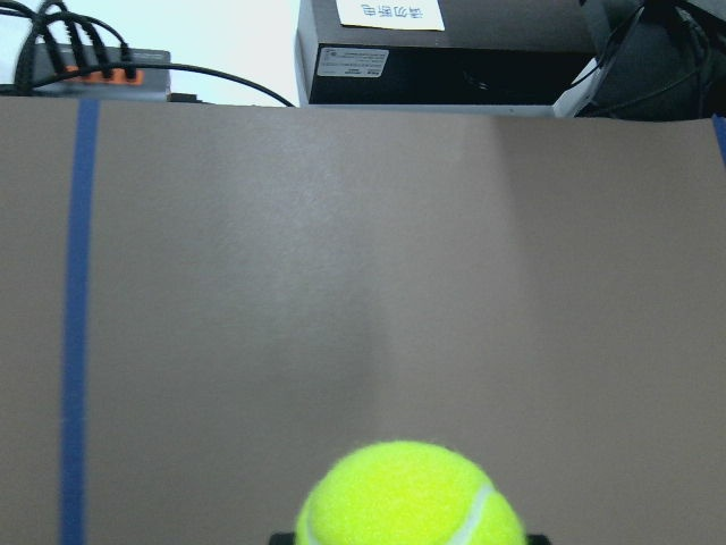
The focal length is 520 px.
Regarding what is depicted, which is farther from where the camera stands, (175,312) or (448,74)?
(448,74)

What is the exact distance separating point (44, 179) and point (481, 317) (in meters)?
0.228

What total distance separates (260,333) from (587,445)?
0.174 metres

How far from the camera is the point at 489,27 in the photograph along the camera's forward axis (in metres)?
0.406

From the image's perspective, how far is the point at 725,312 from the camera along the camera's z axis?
0.314m

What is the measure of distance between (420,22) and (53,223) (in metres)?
0.288

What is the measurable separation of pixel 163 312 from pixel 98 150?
0.092m

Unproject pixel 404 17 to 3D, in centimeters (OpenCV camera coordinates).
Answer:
(3.1, -18.8, 38.8)

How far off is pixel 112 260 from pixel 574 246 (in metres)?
0.249

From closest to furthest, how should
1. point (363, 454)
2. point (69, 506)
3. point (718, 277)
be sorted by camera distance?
point (363, 454), point (69, 506), point (718, 277)

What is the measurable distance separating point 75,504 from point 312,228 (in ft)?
0.525

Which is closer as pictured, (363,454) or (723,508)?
(363,454)

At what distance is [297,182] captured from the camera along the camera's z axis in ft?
0.921

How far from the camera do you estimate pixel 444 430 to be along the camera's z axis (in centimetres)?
25.3

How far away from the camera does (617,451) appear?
0.880 feet

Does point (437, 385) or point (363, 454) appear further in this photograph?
point (437, 385)

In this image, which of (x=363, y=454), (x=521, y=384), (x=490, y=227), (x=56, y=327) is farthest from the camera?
(x=490, y=227)

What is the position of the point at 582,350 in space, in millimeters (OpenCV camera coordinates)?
(119, 43, 284)

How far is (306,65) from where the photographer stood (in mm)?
395

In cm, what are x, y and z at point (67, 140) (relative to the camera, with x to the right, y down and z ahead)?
(-14.8, -6.5, 26.1)

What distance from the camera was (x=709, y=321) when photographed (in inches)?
12.16

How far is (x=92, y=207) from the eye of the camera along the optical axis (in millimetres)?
252

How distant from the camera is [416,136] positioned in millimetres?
308
